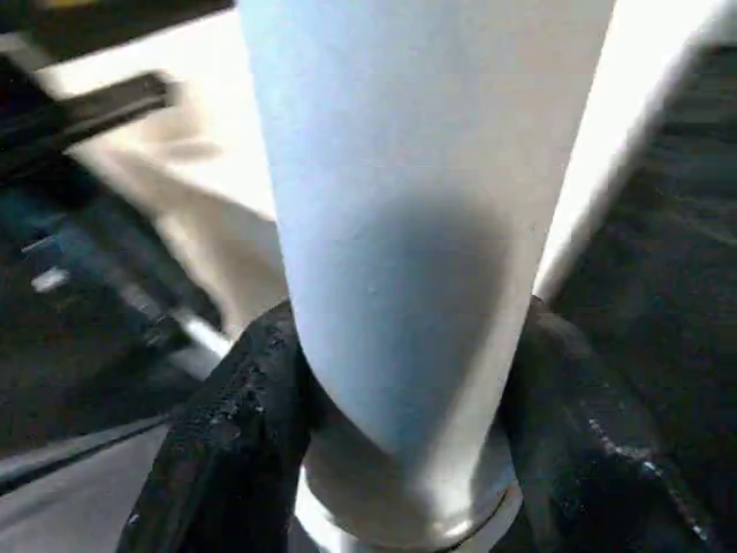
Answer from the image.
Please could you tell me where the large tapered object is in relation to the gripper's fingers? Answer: The tapered object is between the gripper's two fingers.
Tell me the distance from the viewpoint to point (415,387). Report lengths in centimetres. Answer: 7.6 cm
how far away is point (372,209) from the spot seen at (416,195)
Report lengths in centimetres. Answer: 0.6 cm
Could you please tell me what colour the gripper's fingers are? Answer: Black
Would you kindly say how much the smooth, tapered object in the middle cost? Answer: Sorry, the photo can't show that.
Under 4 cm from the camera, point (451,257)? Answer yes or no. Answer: No
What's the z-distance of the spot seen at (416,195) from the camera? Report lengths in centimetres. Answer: 5.8 cm
